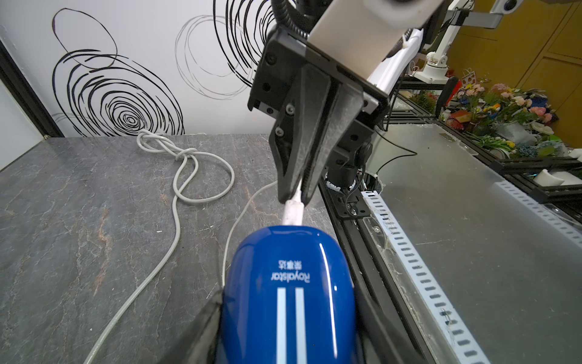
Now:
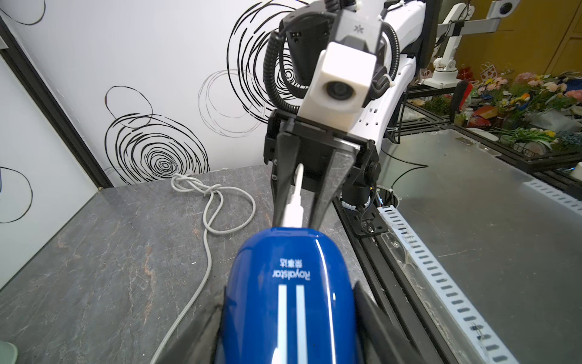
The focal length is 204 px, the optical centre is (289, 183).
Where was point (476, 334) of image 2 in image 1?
[445, 319]
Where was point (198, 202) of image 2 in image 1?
[168, 165]
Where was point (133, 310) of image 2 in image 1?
[81, 279]
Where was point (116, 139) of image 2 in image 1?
[69, 79]
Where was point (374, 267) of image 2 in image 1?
[354, 250]
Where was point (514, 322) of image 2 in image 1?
[478, 310]
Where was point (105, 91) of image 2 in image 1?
[53, 13]
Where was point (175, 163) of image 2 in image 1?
[144, 119]
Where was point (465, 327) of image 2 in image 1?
[436, 312]
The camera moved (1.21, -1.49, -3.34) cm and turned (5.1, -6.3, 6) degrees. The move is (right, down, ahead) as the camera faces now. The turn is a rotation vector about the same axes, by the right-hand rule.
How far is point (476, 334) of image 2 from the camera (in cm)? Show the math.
In image 1: (445, 319)
Lens distortion: small, but non-square pixels can throw off triangulation
Depth by eye ≈ 27.7 cm
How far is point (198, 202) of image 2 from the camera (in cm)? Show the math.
In image 1: (168, 165)
Lens distortion: small
Without the rotation = (168, 165) rotated by (-5.1, 6.3, -6) degrees = (196, 195)
Disparity in y = 195 − 202 = -7 px, too small to triangulate
Depth by eye ≈ 56.5 cm
